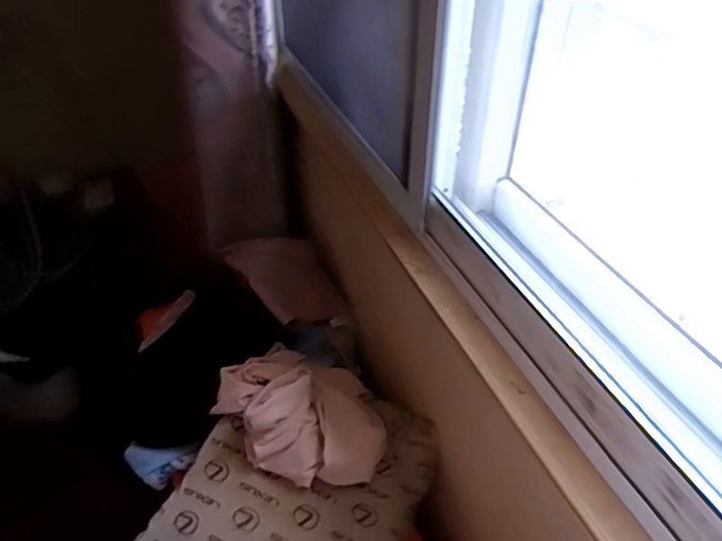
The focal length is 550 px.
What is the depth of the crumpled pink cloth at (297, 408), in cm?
102.9
